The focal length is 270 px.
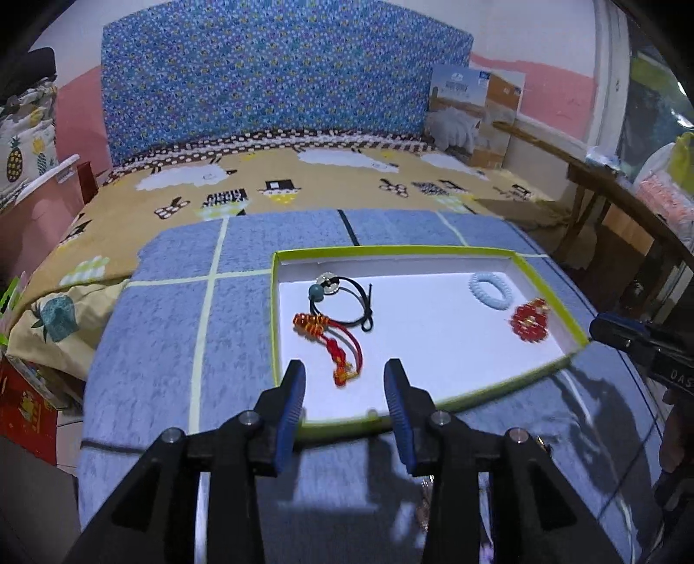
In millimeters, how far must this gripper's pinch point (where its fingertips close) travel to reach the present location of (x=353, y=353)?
61

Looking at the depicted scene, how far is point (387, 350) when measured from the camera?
0.640 ft

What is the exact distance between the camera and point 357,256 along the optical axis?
9.50 inches

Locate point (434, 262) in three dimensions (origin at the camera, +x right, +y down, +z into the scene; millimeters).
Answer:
(95, -37, 264)

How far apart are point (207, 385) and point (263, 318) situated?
0.237 feet

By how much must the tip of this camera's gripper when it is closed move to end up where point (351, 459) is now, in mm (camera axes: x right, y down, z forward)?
(5, 59, 5)

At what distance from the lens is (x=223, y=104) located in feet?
2.866

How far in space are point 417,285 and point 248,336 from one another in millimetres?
162

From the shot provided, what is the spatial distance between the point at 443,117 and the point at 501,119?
305 millimetres

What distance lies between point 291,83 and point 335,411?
4.325 ft

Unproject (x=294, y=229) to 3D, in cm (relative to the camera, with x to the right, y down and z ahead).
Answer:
(-5.9, -8.2, 31.1)

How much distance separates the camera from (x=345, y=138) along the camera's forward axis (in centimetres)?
108.6

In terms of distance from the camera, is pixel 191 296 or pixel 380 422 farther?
pixel 191 296

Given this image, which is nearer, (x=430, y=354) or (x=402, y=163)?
(x=430, y=354)

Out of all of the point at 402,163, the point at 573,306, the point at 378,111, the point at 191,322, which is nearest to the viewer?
the point at 191,322

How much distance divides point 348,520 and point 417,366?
0.386 ft

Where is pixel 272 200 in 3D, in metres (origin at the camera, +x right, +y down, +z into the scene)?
(-0.150, -0.206, 0.526)

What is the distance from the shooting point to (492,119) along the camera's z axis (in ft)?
2.962

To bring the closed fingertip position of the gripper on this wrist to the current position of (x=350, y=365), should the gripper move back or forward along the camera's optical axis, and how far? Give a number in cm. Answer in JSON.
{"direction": "forward", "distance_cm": 5.0}

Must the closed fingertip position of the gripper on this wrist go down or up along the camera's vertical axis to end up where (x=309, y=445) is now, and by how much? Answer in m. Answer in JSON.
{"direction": "down", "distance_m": 0.052}

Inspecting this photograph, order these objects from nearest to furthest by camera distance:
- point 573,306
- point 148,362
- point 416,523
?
point 416,523 < point 148,362 < point 573,306

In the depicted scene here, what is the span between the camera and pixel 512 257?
0.911 ft

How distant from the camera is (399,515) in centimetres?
11.0

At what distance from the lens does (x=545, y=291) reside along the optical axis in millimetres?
233

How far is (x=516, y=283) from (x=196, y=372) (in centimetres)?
34.1

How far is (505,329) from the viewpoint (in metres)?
0.222

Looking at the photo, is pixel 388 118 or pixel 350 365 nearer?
pixel 350 365
